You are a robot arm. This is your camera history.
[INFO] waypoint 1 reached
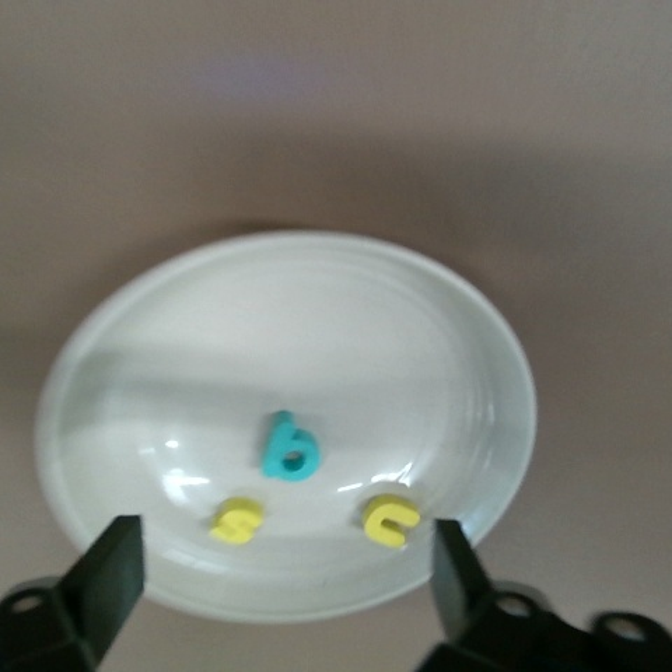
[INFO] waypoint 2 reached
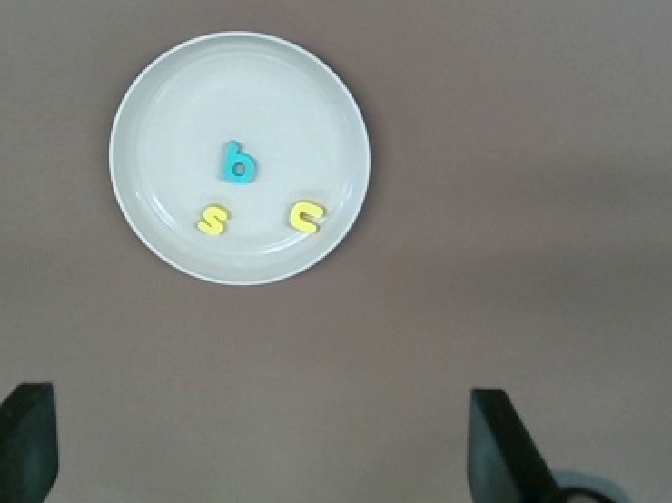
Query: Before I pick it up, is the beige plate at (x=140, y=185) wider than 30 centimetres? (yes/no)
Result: No.
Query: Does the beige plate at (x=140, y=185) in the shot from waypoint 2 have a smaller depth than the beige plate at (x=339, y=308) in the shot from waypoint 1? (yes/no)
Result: No.
